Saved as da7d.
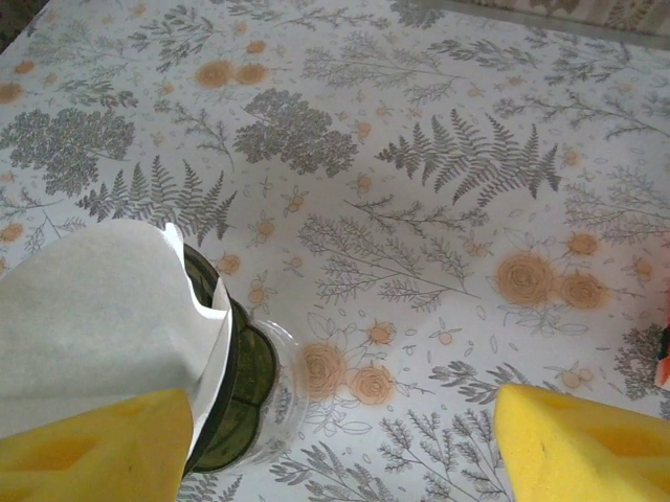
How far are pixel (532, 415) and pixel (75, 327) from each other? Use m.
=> ~0.164 m
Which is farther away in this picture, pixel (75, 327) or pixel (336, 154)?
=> pixel (336, 154)
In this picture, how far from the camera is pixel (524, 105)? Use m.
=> ~0.377 m
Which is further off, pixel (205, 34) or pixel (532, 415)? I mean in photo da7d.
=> pixel (205, 34)
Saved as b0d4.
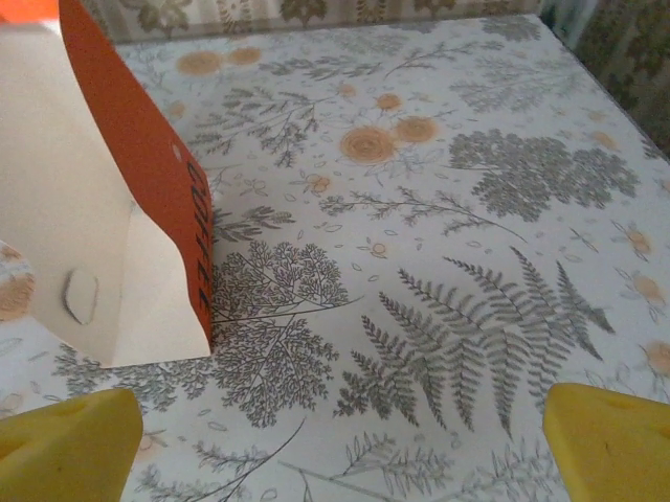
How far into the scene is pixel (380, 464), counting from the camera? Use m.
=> ~0.184 m
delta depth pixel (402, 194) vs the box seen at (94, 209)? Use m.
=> ~0.049 m
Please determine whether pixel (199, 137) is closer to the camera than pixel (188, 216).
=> no
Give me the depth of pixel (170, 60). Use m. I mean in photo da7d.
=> ~0.449 m
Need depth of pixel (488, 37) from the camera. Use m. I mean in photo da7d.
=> ~0.413 m
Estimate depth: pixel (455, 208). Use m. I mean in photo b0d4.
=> ~0.270 m
